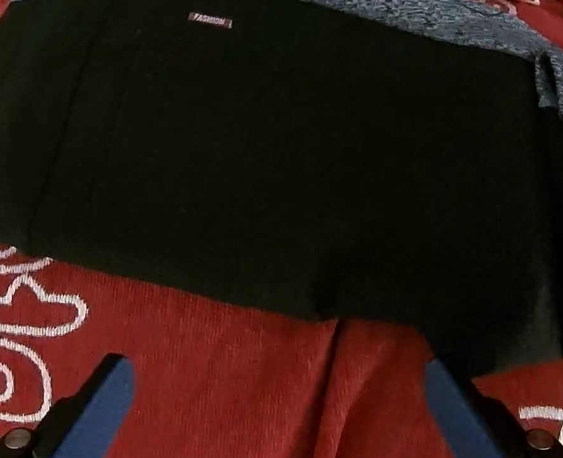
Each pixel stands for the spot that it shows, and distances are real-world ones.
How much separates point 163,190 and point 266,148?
48mm

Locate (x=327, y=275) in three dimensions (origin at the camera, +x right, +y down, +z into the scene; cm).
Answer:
(1.9, 2.0, 16.2)

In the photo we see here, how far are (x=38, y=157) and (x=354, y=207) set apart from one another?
0.15 metres

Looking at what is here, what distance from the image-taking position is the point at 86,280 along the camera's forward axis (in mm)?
163

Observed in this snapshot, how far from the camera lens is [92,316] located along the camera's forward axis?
16.0 centimetres

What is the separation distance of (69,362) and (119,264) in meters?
0.06

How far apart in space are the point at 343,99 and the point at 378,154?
3.1 centimetres

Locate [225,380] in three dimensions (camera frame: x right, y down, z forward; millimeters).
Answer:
(-25, 68, 165)

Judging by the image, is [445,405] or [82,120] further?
[82,120]

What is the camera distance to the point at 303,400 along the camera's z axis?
170mm

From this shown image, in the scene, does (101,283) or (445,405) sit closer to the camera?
(445,405)

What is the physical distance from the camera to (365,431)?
0.17 metres

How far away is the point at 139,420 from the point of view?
15.5cm

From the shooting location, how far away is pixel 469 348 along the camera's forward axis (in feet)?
0.50

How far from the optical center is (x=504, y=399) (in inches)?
6.36

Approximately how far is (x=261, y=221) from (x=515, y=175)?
130mm

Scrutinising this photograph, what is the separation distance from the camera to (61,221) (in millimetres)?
149

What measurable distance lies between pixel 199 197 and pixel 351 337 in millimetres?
96

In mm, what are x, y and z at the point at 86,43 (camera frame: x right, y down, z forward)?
(-99, -97, 166)

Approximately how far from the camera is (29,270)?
0.528 ft

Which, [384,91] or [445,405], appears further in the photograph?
[384,91]
